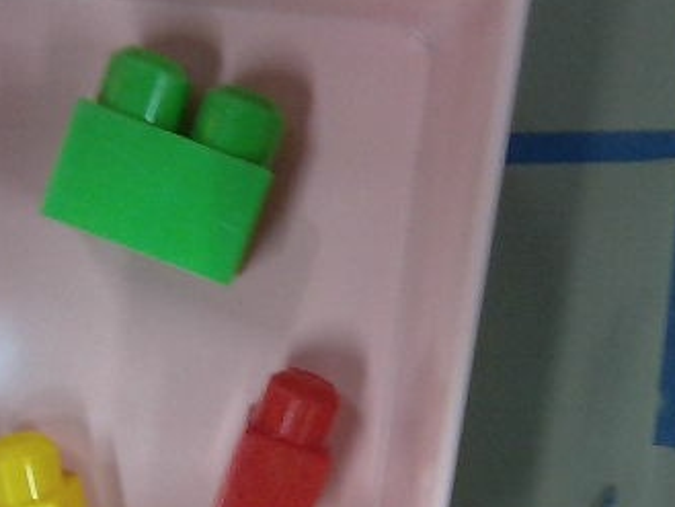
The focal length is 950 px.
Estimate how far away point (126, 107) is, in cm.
28.7
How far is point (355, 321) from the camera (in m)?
0.327
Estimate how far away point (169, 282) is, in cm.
32.7
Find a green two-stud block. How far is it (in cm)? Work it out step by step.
Pixel: (144, 185)
Edge pixels: (72, 123), (263, 198)
Span in the image = sqrt((263 - 72)^2 + (198 - 123)^2) = 205 px
Real span: about 6.2 cm
Depth = focal length * real span / span in the image = 950 * 6.2 / 205 = 28.7 cm
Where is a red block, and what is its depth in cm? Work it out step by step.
Pixel: (278, 477)
Edge pixels: (238, 443), (327, 476)
Span in the image = sqrt((327 - 238)^2 + (476 - 443)^2) = 95 px
Real span: about 3.1 cm
Depth = focal length * real span / span in the image = 950 * 3.1 / 95 = 31.0 cm
